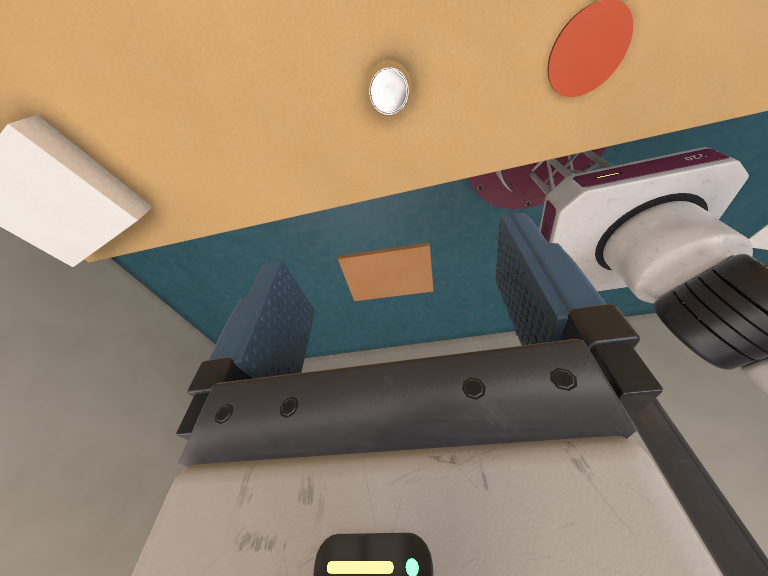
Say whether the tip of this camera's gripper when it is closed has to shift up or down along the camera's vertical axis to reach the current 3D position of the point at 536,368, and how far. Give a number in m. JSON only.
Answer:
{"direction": "down", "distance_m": 0.025}

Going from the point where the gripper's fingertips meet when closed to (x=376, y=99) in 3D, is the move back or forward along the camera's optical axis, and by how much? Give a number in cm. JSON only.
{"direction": "forward", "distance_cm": 26.1}

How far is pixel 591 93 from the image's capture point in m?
0.408

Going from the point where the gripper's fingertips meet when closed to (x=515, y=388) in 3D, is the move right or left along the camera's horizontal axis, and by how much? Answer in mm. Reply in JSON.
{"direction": "right", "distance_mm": 23}

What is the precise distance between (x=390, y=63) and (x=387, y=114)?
5.8 cm

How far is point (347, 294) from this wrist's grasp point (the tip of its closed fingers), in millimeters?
1688

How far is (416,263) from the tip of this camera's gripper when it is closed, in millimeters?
485

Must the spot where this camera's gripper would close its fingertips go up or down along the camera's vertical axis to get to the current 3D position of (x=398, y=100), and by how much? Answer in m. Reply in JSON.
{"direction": "up", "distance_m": 0.258}

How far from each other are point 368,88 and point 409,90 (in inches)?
2.26

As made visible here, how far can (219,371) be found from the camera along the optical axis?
0.086 metres

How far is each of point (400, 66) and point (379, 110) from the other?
0.058 metres

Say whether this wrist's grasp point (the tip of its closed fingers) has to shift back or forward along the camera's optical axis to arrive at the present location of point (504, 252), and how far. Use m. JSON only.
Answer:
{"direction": "back", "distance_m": 0.019}

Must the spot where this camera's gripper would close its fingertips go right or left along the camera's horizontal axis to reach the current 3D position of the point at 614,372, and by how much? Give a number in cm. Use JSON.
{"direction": "right", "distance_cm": 4.7}

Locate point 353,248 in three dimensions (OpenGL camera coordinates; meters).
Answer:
(-0.169, 0.219, -1.534)

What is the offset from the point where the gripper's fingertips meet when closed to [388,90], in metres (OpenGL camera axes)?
(0.002, 0.266, -0.252)

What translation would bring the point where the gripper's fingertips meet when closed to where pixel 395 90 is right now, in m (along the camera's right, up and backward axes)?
(0.012, 0.266, -0.253)

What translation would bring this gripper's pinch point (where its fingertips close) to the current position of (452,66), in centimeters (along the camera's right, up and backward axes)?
(9.2, 30.1, -25.5)

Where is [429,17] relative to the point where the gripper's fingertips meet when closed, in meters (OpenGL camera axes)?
(0.054, 0.336, -0.220)

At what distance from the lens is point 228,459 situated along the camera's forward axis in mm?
61

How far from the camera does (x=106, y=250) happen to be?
618mm
